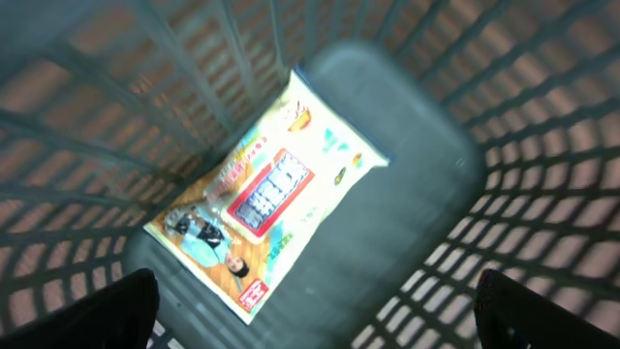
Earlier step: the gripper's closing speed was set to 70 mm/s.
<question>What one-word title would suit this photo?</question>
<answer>Basket</answer>
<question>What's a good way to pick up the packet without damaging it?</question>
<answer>Grip it gently by an edge</answer>
<question>Now determine: the spot at (76, 292) or the spot at (441, 88), which is farther from the camera?</question>
<answer>The spot at (441, 88) is further away.</answer>
<question>How far back from the lens is the packet at (266, 209)? [centimetres]</question>
<answer>Looks like 30.2 centimetres.</answer>
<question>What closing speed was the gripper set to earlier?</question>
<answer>70 mm/s</answer>
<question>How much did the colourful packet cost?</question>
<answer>I can't tell its price from this photo.</answer>
